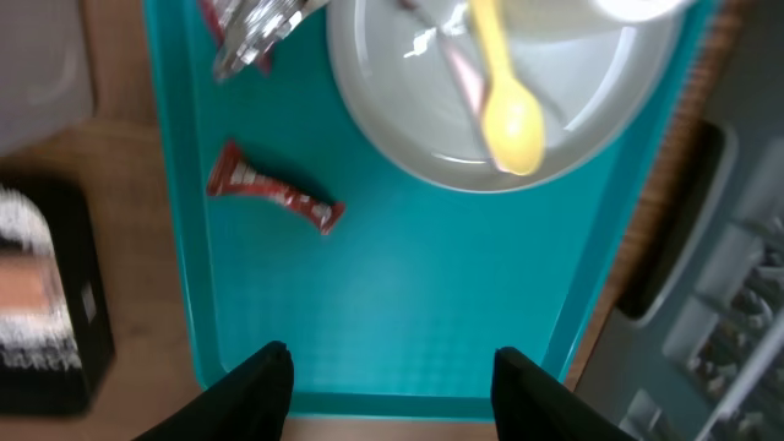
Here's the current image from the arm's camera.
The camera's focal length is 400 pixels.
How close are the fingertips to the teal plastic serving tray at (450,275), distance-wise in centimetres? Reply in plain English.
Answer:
I estimate 21 cm.
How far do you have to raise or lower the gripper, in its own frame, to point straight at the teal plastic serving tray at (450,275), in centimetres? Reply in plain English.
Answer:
Move 10 cm down.
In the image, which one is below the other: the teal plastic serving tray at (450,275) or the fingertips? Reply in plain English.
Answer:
The fingertips appear below the teal plastic serving tray at (450,275) in the image.
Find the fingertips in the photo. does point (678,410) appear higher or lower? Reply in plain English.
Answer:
In the photo, point (678,410) appears lower than the fingertips.
